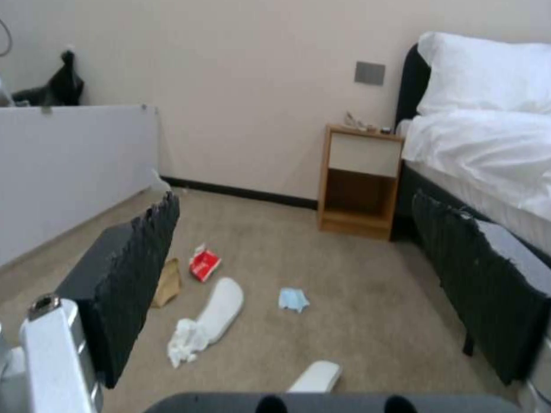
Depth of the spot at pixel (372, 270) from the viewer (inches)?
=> The depth is 51.8 inches.
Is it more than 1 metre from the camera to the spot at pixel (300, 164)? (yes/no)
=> yes
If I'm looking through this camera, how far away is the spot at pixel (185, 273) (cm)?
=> Looks like 112.1 centimetres.
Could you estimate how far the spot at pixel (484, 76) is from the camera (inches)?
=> Approximately 57.4 inches.
